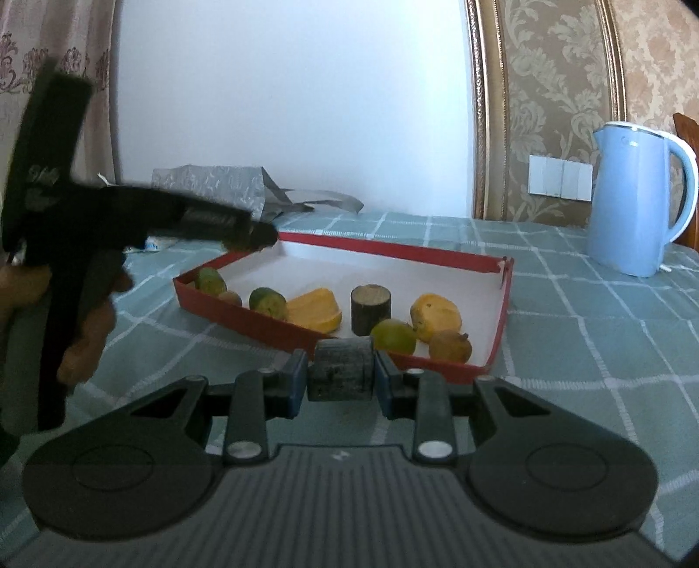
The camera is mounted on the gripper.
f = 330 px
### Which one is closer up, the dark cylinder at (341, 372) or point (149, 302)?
Going with the dark cylinder at (341, 372).

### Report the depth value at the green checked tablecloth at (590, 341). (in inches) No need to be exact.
9 inches, roughly.

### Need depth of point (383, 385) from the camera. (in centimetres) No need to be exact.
Depth: 10 centimetres.

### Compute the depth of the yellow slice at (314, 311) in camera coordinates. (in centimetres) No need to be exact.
About 28 centimetres.

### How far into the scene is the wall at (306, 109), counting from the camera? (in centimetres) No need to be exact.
Roughly 79 centimetres.

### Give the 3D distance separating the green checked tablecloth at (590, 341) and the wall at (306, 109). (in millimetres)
I get 825 millimetres.

